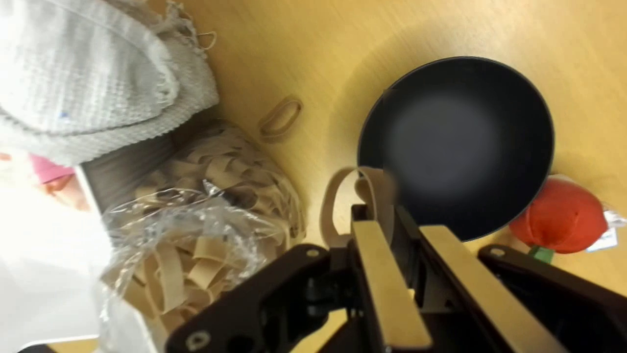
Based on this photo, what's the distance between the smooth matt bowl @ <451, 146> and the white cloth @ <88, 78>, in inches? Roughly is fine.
13
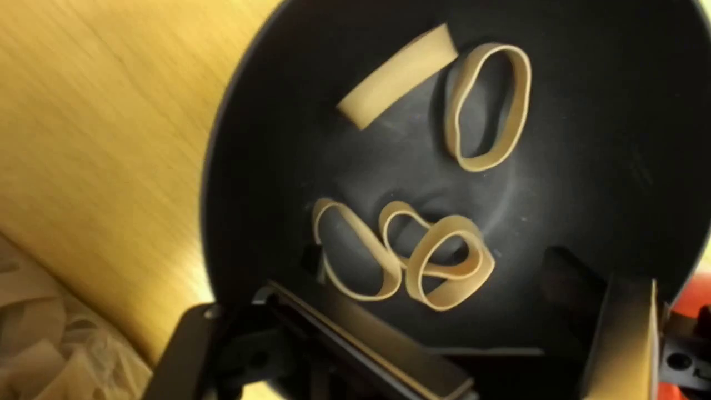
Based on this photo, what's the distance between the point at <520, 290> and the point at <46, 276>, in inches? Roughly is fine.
8
